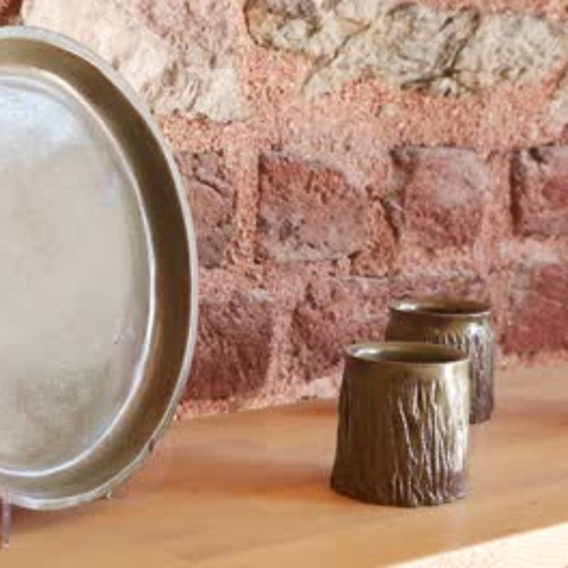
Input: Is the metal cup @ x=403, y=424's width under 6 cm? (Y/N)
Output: N
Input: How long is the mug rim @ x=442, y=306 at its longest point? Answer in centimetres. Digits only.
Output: 6.8
